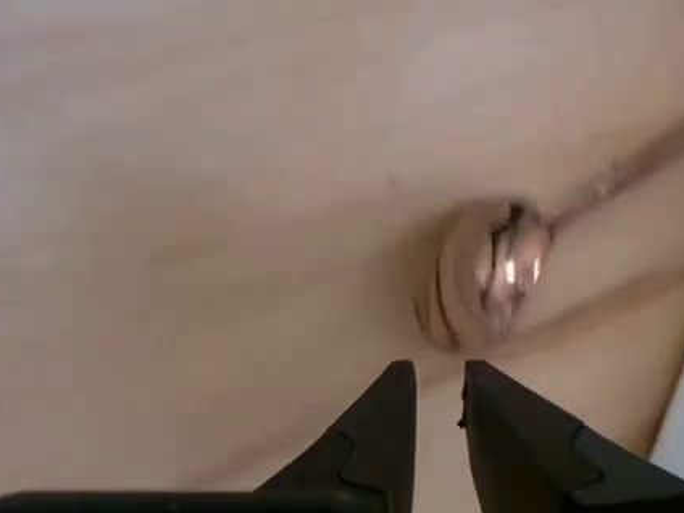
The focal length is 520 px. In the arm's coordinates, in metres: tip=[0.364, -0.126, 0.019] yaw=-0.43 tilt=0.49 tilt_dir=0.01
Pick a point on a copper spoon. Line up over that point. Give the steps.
Copper spoon: pixel (487, 278)
Where the gripper would land: (386, 359)
Offset right in the picture ~ 0.017 m
Offset up in the picture ~ 0.021 m
Picture right, in the arm's axes = (cos(yaw), sin(yaw)) = (cos(-0.43), sin(-0.43)) = (0.909, -0.417)
Picture up, in the arm's axes = (-sin(yaw), cos(yaw)) = (0.417, 0.909)
Move = offset right * picture right + offset up * picture up = 0.017 * (0.909, -0.417) + 0.021 * (0.417, 0.909) = (0.024, 0.012) m
Goal = tip + move = (0.364, -0.126) + (0.024, 0.012) = (0.388, -0.114) m
Distance to move = sqrt(0.024**2 + 0.012**2) = 0.027 m
Already lined up (within 0.02 m)? 0.027 >= 0.02, so no
